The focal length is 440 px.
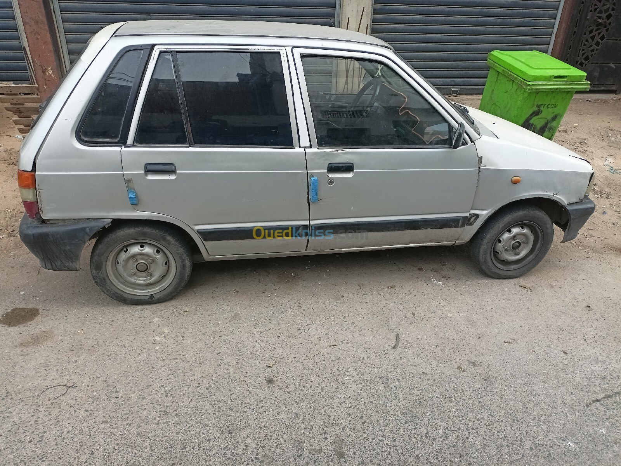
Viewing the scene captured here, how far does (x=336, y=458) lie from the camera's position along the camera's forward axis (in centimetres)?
222

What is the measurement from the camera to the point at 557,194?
3420 millimetres

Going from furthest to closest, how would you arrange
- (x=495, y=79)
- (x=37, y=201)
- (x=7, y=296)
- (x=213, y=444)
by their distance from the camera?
(x=495, y=79) > (x=7, y=296) > (x=37, y=201) > (x=213, y=444)

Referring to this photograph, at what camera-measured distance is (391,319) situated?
3.18m

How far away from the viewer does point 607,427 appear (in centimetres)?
242

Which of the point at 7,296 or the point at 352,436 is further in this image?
the point at 7,296

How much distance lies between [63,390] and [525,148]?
11.3 ft

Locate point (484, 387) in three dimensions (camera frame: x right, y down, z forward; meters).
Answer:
(1.04, 0.92, 2.65)

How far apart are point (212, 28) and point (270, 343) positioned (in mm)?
2134

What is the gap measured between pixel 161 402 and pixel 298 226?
4.62 feet

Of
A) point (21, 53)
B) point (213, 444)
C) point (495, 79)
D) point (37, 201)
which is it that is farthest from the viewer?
point (21, 53)

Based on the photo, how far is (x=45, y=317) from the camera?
3098 millimetres

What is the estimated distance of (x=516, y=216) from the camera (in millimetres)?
3430

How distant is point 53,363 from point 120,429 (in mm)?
737

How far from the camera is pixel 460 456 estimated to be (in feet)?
7.38

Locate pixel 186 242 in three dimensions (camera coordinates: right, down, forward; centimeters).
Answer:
(-88, 7, 316)

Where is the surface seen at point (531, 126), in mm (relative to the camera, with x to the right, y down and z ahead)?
(2276, -1095, 4578)

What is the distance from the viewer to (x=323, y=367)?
2.74 m

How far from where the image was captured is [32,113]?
6168mm

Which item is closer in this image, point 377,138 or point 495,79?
point 377,138

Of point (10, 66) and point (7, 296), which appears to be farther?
point (10, 66)

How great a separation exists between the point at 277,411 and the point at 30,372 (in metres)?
1.49

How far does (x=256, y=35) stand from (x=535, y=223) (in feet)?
8.33
